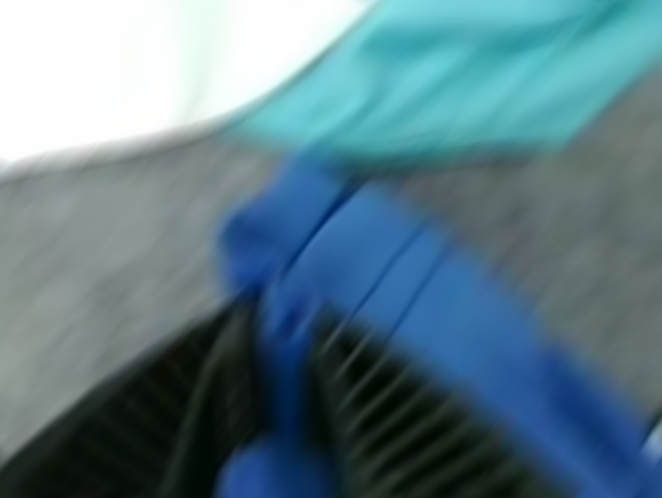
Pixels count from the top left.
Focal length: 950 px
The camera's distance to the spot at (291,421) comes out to thirteen centimetres.
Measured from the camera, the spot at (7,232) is twenty-one centimetres away.
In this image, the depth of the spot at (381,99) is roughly seventeen centimetres.
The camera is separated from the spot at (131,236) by twenty-one centimetres.
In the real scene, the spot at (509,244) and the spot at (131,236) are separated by eight centimetres, point to point.
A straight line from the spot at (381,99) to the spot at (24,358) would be eleven centimetres long.
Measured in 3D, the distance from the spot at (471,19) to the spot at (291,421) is eight centimetres.
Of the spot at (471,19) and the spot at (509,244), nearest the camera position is the spot at (471,19).
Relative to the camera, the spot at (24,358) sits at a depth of twenty-three centimetres.
